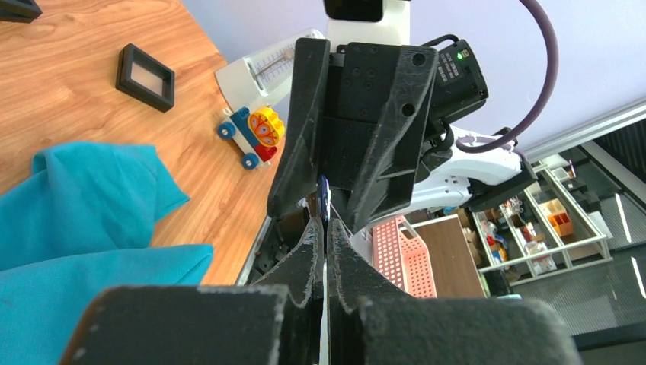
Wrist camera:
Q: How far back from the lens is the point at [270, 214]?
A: 173 millimeters.
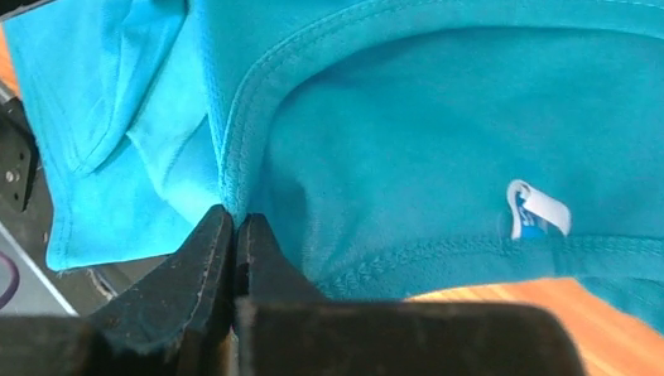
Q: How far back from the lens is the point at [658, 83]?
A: 165 millimeters.
